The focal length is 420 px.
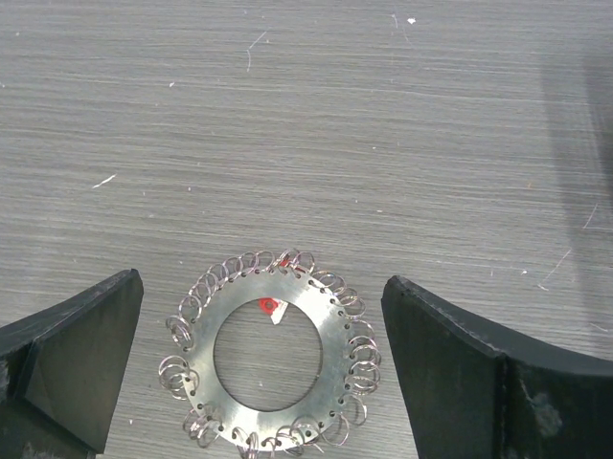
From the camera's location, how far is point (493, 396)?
3.18 inches

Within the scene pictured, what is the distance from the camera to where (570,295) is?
1.144 feet

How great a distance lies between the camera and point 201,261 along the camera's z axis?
0.35 meters

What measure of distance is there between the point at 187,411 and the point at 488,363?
283mm

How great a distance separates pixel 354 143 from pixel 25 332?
343 mm

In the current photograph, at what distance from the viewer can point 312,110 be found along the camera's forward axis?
0.41 meters

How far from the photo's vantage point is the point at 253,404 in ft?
1.02

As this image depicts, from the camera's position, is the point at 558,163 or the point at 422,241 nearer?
the point at 422,241

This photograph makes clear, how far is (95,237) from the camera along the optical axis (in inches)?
13.99

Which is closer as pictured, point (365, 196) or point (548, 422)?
point (548, 422)

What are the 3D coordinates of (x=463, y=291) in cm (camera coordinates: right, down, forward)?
(12.6, 5.0, 34.8)

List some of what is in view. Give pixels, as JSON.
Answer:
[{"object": "keyring", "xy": [196, 361]}]

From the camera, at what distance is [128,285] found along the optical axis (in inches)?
5.27

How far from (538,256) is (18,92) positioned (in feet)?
1.73

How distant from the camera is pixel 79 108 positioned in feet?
1.32

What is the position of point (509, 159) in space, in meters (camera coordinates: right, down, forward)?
(0.182, -0.063, 0.392)

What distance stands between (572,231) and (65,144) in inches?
18.47

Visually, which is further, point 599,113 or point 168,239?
point 599,113
